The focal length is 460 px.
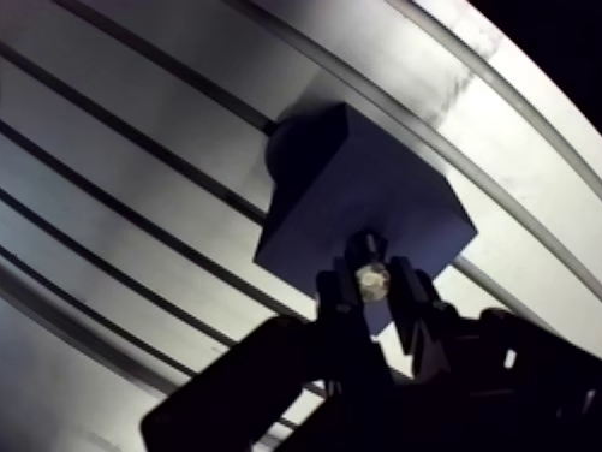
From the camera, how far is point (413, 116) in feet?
0.816

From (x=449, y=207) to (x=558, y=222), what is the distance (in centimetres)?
12.2

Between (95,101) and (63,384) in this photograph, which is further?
(63,384)

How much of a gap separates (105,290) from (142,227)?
0.216 ft

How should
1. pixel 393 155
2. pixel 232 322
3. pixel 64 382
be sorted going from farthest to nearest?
pixel 64 382, pixel 232 322, pixel 393 155

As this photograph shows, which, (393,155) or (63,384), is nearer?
(393,155)

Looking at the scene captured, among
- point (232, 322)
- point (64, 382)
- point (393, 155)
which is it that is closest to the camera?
point (393, 155)

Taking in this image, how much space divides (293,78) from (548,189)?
0.169 meters

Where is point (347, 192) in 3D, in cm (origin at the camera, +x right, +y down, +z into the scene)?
(2.0, -1.4, 19.4)

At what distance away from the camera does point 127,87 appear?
0.814 ft

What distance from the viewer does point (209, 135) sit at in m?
0.260

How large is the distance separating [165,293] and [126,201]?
0.073 metres

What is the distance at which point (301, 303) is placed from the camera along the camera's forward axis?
1.006ft

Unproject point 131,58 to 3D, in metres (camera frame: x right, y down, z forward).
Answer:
(-0.097, -0.097, 0.241)

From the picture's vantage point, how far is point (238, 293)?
0.308 meters

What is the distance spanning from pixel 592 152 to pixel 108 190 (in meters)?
0.309

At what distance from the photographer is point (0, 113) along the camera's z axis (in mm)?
258

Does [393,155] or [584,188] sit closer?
[393,155]

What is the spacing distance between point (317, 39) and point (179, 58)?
0.077m

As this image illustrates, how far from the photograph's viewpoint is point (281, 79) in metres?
0.242

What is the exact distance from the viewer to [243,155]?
26.4cm

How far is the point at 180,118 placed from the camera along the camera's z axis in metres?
0.256

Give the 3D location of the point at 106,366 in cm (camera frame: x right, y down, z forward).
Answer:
(-15.7, 11.3, 33.7)
